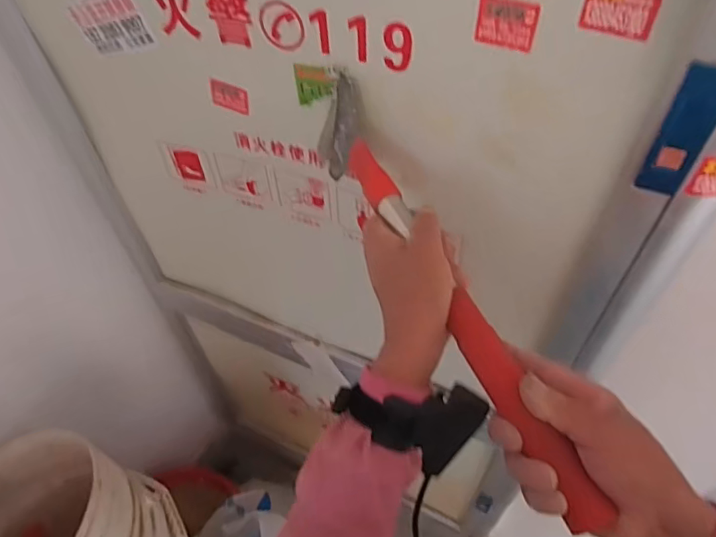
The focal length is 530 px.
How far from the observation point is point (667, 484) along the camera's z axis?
31.4 cm

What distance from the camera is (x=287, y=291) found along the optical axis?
0.76 meters

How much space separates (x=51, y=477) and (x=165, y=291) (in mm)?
327

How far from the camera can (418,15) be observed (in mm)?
387

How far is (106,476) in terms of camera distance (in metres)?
0.66

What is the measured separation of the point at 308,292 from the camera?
0.74m

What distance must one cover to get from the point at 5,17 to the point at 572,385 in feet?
2.06

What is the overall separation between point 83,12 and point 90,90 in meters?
0.09

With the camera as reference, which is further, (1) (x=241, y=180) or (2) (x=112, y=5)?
(1) (x=241, y=180)

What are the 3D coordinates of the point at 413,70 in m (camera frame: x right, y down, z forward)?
(0.043, -0.152, 0.417)

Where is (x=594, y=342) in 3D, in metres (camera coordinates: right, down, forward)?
(0.221, 0.070, 0.508)

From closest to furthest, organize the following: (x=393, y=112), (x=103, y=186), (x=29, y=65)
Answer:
(x=393, y=112) → (x=29, y=65) → (x=103, y=186)

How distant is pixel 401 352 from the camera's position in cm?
37.8

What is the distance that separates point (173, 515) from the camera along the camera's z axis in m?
0.78

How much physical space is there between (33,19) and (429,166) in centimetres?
42.1

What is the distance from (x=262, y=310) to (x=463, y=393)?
1.429ft

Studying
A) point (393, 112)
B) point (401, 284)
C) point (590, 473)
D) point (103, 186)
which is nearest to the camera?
point (590, 473)

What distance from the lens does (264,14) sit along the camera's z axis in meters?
0.44

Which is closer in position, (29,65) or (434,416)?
(434,416)

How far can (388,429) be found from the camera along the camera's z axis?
1.219 feet

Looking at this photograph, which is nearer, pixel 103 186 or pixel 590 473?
pixel 590 473

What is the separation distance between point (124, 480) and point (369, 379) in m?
0.50

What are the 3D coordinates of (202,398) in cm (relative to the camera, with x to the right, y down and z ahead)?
(-38.3, 32.0, 128.1)
